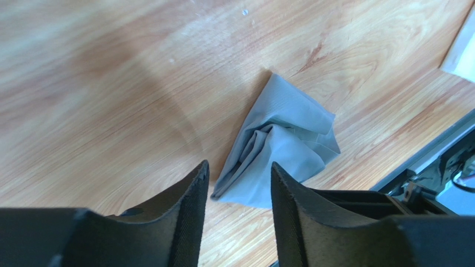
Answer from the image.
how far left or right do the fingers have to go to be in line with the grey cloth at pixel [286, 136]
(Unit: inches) Just about 1.2 in to the right.
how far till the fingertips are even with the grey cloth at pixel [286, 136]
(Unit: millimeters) About 20 mm, forward only.
